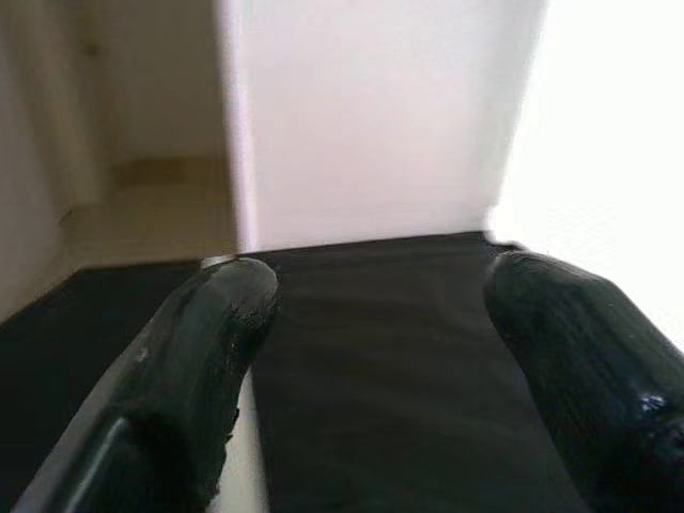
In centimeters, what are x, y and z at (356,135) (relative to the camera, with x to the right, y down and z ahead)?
(1.3, -15.1, 53.8)

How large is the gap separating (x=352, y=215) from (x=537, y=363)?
498 mm

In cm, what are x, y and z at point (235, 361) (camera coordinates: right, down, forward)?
(-1.9, 1.8, 7.4)

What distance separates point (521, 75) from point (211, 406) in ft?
2.014

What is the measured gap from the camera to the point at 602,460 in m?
0.062

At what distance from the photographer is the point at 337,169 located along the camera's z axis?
21.47 inches

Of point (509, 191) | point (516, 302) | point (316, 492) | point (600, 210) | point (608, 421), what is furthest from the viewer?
point (509, 191)

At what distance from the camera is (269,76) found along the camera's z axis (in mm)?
491

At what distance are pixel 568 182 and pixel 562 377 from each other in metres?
0.460

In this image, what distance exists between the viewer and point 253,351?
83mm

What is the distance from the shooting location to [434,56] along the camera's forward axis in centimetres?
52.8

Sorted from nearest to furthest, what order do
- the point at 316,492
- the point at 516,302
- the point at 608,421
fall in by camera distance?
the point at 608,421 → the point at 516,302 → the point at 316,492

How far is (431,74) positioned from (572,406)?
1.760 ft

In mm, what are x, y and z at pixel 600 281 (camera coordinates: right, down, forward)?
(42, 4, 71)

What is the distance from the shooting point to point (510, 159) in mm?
578

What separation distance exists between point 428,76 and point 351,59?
0.332 ft

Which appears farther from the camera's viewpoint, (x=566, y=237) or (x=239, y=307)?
(x=566, y=237)

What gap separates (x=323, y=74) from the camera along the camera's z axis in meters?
0.505

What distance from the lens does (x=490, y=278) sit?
0.097 m

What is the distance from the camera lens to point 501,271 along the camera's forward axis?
3.52 inches

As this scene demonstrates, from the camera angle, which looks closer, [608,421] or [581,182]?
[608,421]

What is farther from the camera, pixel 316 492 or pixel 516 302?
pixel 316 492

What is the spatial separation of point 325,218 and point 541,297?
19.43 inches
